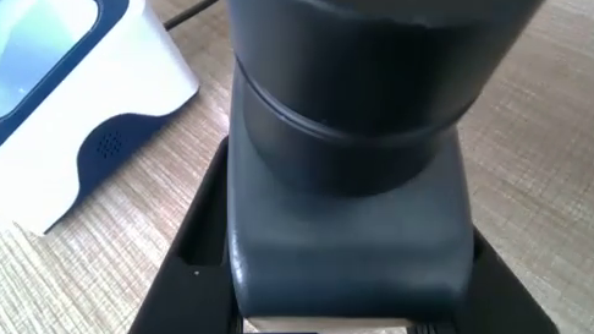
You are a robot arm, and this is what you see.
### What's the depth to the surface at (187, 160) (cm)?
19.8 centimetres

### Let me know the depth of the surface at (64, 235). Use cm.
18.8 centimetres

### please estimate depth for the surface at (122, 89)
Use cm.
17.0 centimetres

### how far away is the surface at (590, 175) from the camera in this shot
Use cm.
17.3 centimetres

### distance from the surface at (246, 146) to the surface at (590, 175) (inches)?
6.6 inches

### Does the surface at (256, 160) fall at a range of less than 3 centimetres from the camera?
no

